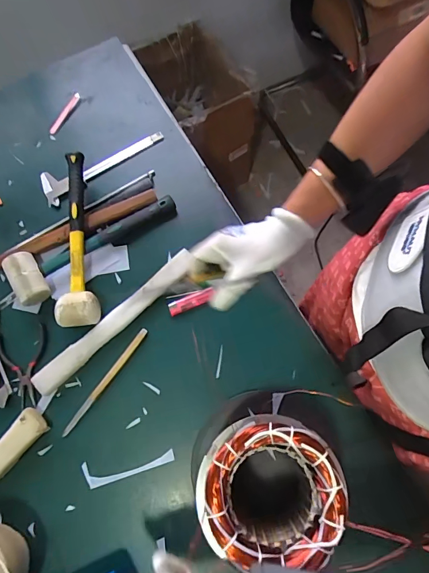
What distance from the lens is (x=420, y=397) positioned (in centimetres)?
35.2

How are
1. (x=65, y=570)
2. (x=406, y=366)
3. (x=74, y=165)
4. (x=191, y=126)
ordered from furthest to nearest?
(x=191, y=126) → (x=74, y=165) → (x=65, y=570) → (x=406, y=366)

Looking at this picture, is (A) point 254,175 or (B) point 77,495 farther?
(A) point 254,175

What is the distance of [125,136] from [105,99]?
0.302 ft

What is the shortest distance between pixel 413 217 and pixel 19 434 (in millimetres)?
550

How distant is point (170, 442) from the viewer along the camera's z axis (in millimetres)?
546

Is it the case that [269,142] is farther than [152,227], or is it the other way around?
[269,142]

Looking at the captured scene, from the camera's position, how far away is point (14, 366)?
0.584m

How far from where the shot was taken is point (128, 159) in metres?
0.708

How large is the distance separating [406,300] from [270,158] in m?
1.441

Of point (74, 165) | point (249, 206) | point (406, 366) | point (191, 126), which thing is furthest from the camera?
point (249, 206)

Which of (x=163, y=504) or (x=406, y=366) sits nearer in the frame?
(x=406, y=366)

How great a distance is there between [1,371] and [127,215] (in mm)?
305

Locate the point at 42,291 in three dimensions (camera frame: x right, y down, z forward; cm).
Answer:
(-26.1, 0.7, 58.8)

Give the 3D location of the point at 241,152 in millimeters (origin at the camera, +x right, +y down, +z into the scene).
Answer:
(94, -474, 1372)

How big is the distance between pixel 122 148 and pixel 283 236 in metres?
0.449

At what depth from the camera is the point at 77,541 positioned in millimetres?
510

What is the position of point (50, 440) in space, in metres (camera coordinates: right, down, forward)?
(-0.234, 0.219, 0.552)

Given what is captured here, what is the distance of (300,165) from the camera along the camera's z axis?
5.659 feet

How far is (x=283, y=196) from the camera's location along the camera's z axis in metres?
1.584

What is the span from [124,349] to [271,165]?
1.304 metres

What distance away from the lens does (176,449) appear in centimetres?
54.3

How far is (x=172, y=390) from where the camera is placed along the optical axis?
0.574 m
